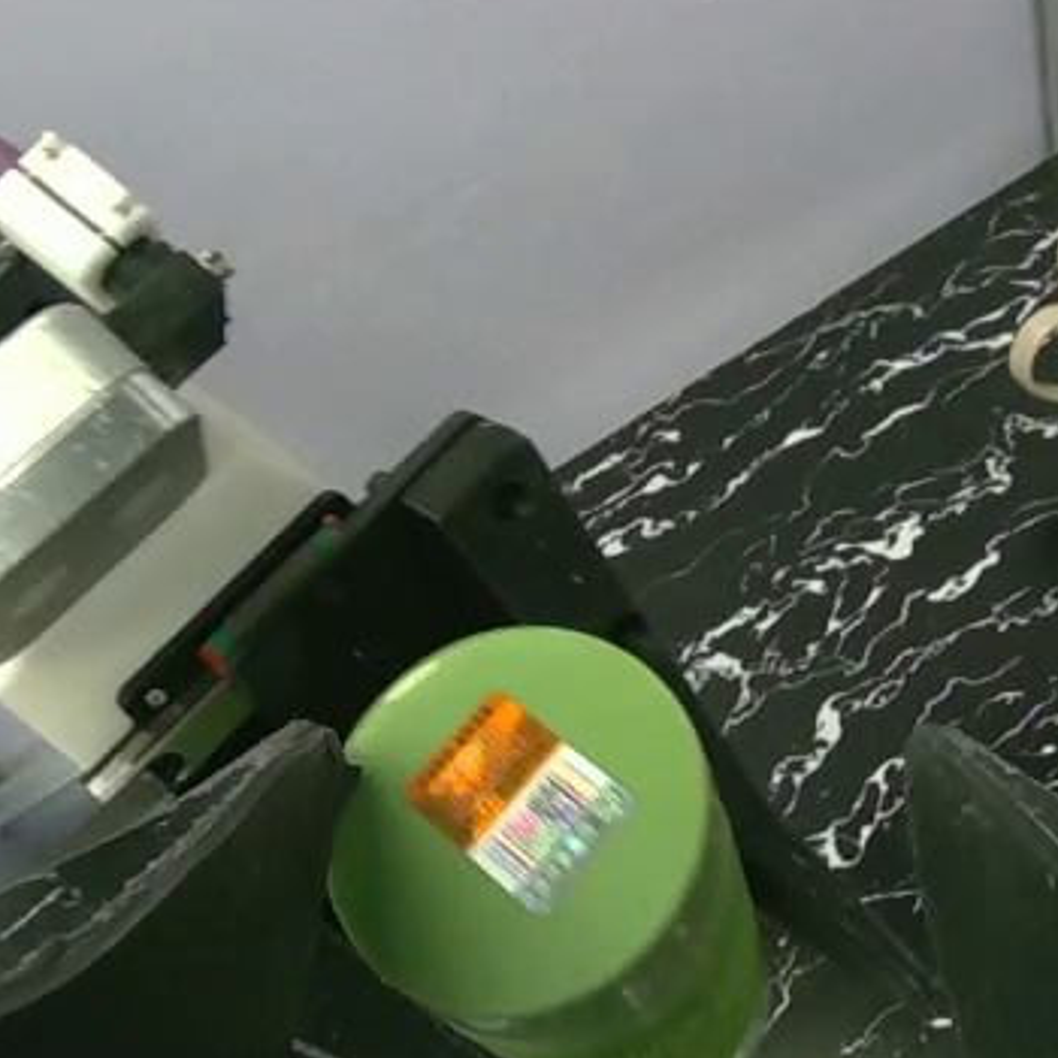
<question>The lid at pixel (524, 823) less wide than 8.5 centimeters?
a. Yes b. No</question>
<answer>a</answer>
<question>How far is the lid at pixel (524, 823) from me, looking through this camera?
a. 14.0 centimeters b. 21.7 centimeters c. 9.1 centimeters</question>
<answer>a</answer>
